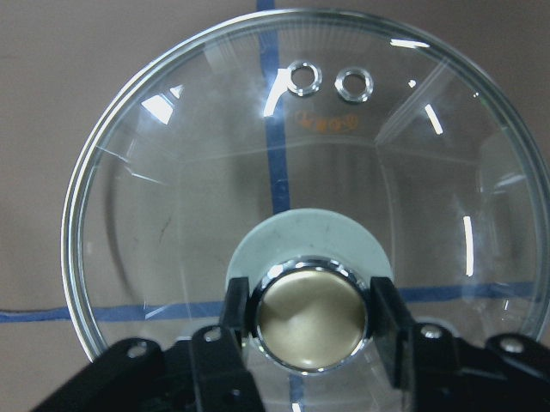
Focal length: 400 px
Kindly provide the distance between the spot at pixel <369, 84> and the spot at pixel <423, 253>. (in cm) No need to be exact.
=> About 9 cm
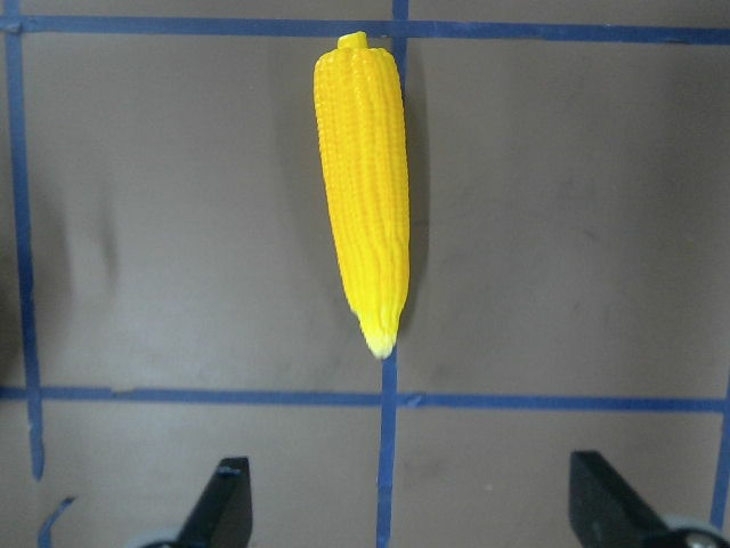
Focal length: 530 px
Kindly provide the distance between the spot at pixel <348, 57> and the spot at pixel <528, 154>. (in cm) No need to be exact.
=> About 13 cm
